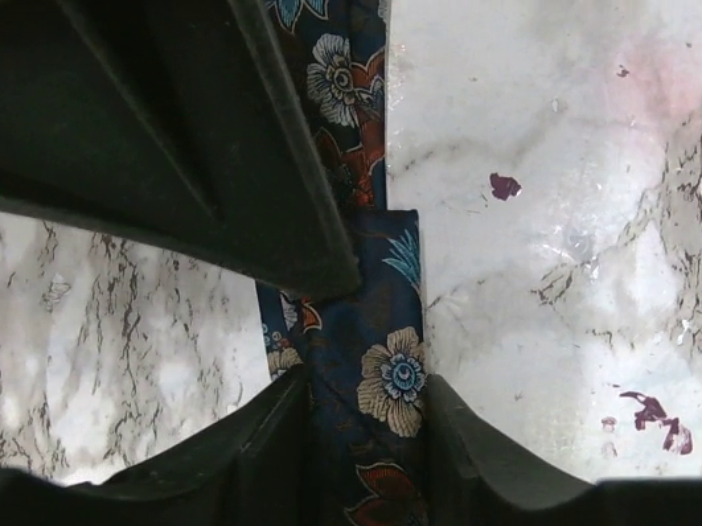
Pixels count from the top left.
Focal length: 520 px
approach-axis distance from the gripper tips to the fabric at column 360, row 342 (mm)	5
